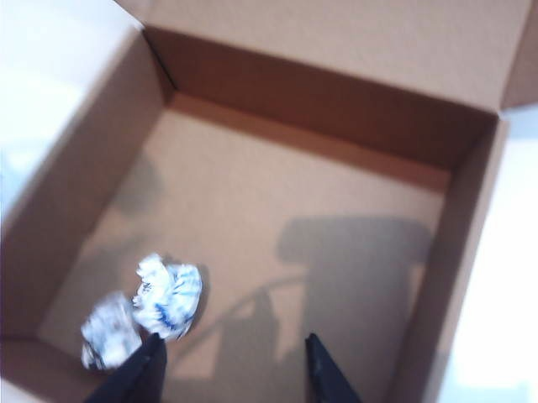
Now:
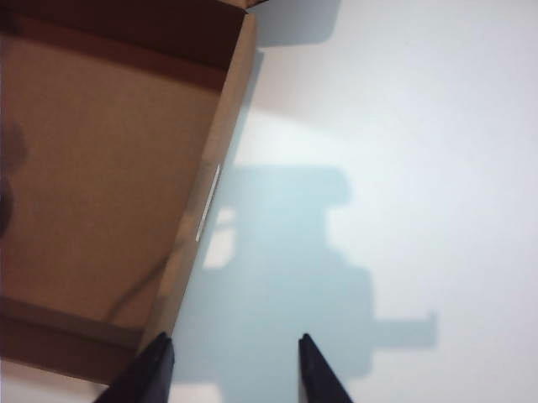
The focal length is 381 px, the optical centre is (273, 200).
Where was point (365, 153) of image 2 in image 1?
out of view
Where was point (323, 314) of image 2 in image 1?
out of view
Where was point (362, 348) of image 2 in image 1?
out of view
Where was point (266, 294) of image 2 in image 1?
out of view
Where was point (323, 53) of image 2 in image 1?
out of view
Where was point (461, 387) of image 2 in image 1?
out of view
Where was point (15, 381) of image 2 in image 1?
out of view
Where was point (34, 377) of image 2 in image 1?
out of view
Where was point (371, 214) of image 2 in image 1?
out of view
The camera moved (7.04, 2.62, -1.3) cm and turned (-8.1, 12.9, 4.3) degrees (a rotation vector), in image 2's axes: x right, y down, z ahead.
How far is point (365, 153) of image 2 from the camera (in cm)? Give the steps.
In image 1: out of view, so can't triangulate
Depth ≈ 25.1 cm
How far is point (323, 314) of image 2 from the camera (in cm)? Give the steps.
In image 1: out of view, so can't triangulate
Depth ≈ 22.9 cm
